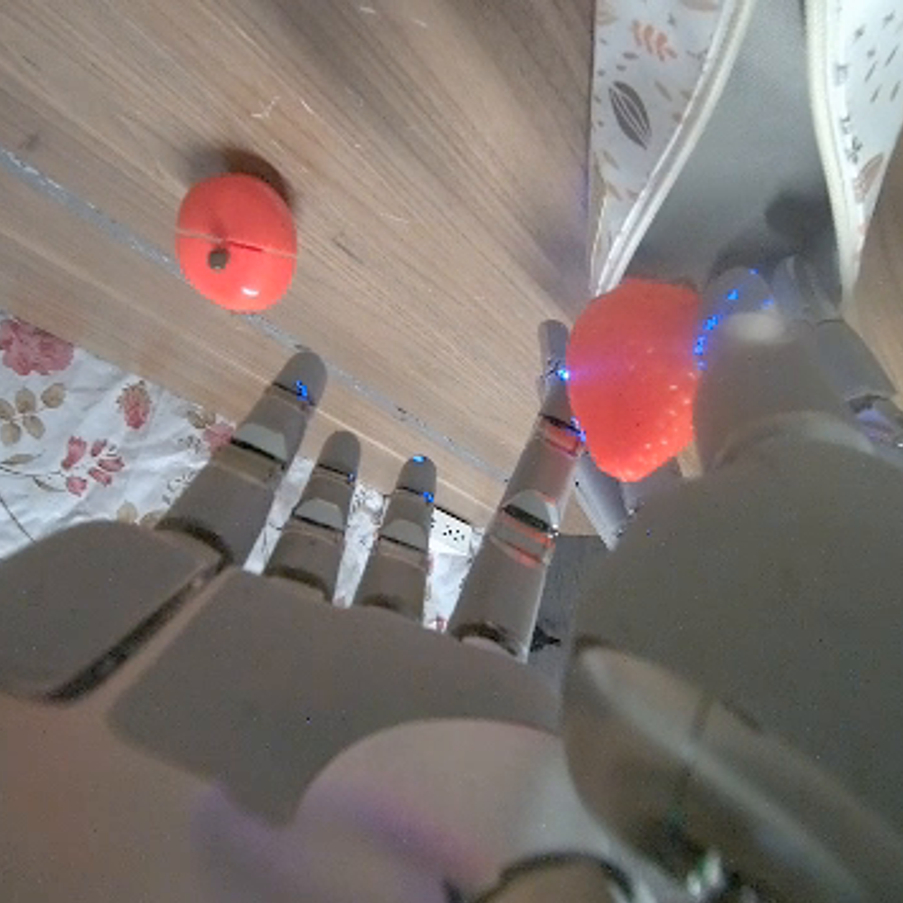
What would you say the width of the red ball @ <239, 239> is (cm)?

5.4 centimeters

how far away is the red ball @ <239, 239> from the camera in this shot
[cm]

25.9 centimeters

